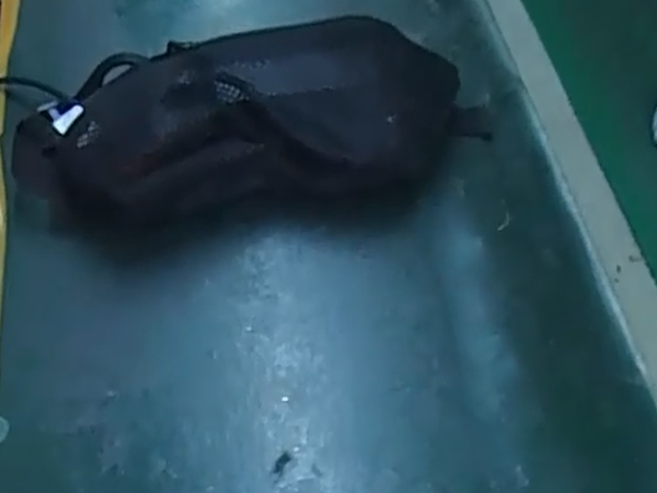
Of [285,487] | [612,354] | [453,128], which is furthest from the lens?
[453,128]

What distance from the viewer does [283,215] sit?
1.627ft

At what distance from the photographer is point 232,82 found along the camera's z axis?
0.48m

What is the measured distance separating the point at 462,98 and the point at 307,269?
7.14 inches

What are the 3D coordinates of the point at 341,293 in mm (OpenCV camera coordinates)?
(9, 30, 479)

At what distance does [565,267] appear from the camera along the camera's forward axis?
49.1 centimetres

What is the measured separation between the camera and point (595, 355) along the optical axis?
45.9 centimetres

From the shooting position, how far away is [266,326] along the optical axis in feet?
1.55

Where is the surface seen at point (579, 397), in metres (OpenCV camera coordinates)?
(0.153, 0.092, 0.447)

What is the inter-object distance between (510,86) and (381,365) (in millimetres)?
265

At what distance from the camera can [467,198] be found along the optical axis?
518 mm

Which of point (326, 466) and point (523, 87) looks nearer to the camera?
point (326, 466)

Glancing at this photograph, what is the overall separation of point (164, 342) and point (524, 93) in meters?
0.33

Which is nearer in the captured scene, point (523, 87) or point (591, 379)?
point (591, 379)

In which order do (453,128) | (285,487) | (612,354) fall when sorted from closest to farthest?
(285,487), (612,354), (453,128)

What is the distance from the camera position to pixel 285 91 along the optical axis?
1.659 feet

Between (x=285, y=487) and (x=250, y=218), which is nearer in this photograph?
(x=285, y=487)

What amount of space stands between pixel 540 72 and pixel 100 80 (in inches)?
13.98

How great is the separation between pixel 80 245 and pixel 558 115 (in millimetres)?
371

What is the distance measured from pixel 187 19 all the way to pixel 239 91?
0.20 metres

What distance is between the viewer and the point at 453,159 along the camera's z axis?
0.53 meters

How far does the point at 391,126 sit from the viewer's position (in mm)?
501

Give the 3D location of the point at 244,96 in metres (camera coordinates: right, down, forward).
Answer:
(-0.054, -0.097, 0.482)
